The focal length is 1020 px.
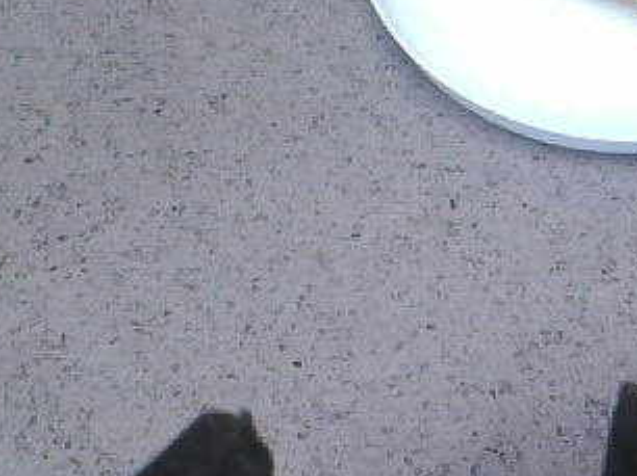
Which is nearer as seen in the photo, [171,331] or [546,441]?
[546,441]

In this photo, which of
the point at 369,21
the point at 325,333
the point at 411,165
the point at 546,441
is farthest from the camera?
the point at 369,21

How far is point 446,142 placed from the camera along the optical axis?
0.339 meters

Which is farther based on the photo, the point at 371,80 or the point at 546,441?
the point at 371,80

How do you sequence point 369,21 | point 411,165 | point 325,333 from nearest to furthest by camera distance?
point 325,333 < point 411,165 < point 369,21

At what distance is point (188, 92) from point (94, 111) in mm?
32

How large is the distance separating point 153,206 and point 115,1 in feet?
0.301

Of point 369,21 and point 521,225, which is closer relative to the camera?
point 521,225

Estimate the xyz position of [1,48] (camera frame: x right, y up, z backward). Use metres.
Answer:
(-0.111, 0.067, -0.380)

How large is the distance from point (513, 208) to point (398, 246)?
3.9 cm

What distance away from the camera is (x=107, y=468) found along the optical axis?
0.977 feet

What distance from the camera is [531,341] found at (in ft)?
0.985

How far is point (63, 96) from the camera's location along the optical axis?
367mm

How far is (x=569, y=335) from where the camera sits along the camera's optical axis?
0.983 feet

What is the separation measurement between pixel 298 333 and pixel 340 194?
0.166ft

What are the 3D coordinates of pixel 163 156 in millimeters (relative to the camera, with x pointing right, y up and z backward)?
(-51, 27, -349)

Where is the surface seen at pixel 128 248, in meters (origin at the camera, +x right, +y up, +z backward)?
(-0.060, -0.003, -0.333)

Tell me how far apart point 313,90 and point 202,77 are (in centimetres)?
3.9

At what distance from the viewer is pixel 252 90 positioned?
0.359m

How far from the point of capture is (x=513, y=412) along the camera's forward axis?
0.952 feet

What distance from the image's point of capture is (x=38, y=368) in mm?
316

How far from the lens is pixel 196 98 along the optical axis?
1.180 feet
